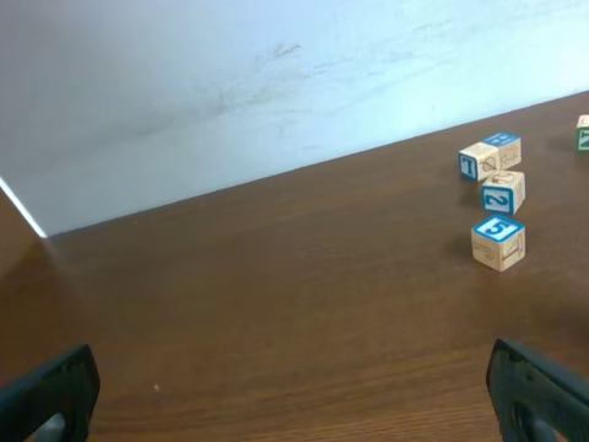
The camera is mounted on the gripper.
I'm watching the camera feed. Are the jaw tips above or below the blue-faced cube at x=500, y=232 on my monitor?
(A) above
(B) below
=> B
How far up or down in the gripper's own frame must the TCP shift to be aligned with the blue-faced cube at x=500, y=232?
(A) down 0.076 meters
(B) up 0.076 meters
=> A
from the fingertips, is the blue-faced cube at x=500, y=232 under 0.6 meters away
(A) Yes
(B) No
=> A
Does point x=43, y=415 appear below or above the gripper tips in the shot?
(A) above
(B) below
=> B
